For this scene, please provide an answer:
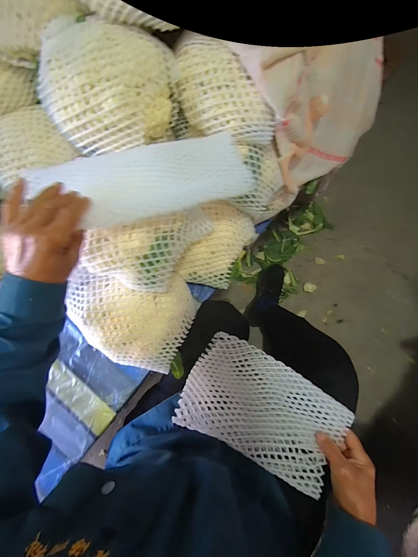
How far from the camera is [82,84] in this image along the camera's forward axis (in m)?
0.34

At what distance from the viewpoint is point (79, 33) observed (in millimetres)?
356

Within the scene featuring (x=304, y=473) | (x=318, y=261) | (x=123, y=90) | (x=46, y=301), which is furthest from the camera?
(x=318, y=261)

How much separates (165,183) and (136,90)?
0.15 m

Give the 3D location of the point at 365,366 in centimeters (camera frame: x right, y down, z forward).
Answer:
(58.8, 33.3, 91.1)

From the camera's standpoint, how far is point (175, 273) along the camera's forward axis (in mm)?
503

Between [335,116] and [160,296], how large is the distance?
1.924 feet

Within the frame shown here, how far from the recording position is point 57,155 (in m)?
0.46

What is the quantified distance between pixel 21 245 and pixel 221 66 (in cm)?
38.7

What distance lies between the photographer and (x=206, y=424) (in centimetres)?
42.7

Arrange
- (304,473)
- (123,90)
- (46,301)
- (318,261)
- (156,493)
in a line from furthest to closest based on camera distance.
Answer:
1. (318,261)
2. (304,473)
3. (123,90)
4. (46,301)
5. (156,493)

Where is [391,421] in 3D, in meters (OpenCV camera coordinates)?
(0.629, 0.492, 0.836)

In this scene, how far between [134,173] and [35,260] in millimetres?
177

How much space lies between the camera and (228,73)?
0.38 m

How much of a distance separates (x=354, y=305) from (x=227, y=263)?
0.77 meters

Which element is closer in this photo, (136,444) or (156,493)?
(156,493)

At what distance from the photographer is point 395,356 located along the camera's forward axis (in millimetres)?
914

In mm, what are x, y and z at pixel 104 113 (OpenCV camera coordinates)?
(-153, -244, 357)

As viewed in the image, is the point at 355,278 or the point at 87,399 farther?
the point at 355,278

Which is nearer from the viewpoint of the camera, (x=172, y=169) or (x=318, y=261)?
(x=172, y=169)

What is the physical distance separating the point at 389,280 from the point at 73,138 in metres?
1.25

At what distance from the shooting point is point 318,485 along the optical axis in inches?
16.11

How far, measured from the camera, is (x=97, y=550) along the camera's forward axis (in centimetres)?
19.8
